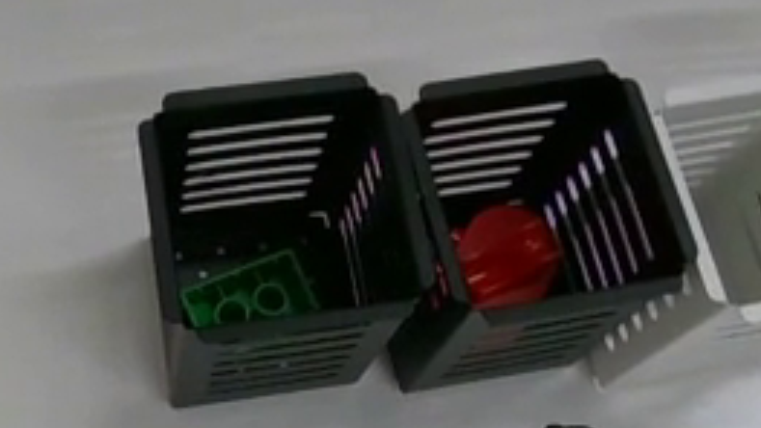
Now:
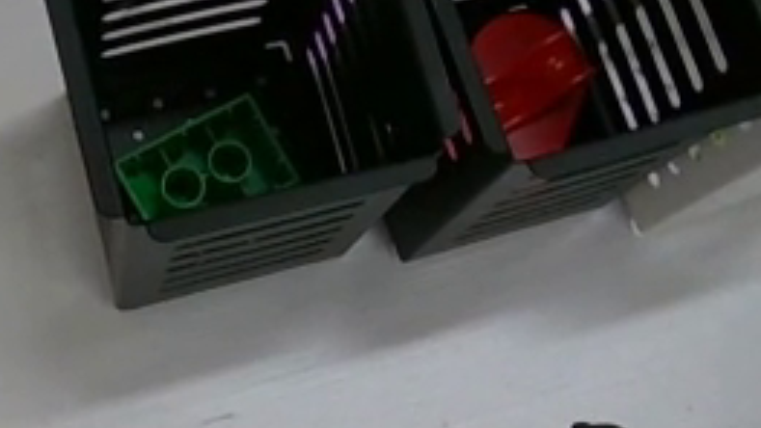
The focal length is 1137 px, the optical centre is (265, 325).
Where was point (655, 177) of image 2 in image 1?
[610, 342]
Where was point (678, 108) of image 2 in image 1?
[619, 284]
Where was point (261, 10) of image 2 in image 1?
[306, 187]
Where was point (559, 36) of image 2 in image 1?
[536, 224]
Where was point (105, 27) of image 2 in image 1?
[185, 189]
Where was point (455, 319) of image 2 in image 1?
out of view
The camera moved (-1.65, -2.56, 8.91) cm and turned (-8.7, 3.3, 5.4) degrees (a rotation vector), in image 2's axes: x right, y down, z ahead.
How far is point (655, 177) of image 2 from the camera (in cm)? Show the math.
In image 1: (610, 342)
Lens distortion: small
Corrected for the turn = (610, 342) rotated by (8.7, -3.3, -5.4) degrees = (535, 140)
Shift in x = 535 − 655 = -120 px
Pixels from centre = 535 − 265 = 270 px
Depth = (focal length × move right − pixels from centre × move ahead) ÷ shift = (1137 × (-1.65) − 270 × 8.91) ÷ (-120) = (-1876.05 − 2405.7) ÷ (-120) = -4281.75 ÷ (-120) = 35.7 cm
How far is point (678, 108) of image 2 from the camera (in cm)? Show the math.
In image 1: (619, 284)
Lens distortion: small
Corrected for the turn = (619, 284) rotated by (8.7, -3.3, -5.4) degrees = (541, 81)
Shift in x = 541 − 678 = -137 px
Pixels from centre = 541 − 265 = 276 px
Depth = (focal length × move right − pixels from centre × move ahead) ÷ shift = (1137 × (-1.65) − 276 × 8.91) ÷ (-137) = (-1876.05 − 2459.16) ÷ (-137) = -4335.21 ÷ (-137) = 31.6 cm
